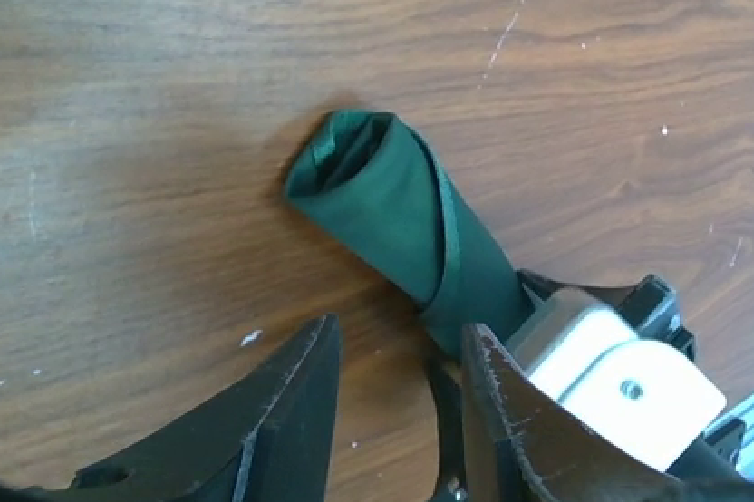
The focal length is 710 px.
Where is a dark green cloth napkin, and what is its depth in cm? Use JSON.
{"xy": [367, 178], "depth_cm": 25.2}
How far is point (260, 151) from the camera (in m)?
0.246
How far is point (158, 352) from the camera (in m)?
0.244
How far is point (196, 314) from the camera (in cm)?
24.9
